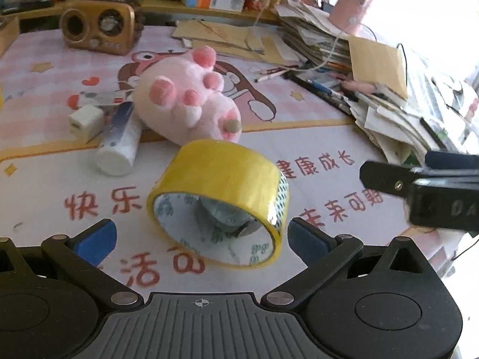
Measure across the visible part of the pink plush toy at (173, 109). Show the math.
Actual span ~ 7.8 cm
Endpoints: (144, 122), (222, 90)
Apparent span = sqrt((222 - 144)**2 + (122 - 90)**2) = 84 px
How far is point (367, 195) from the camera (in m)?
0.27
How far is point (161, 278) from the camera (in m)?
0.17
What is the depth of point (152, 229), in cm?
19.7
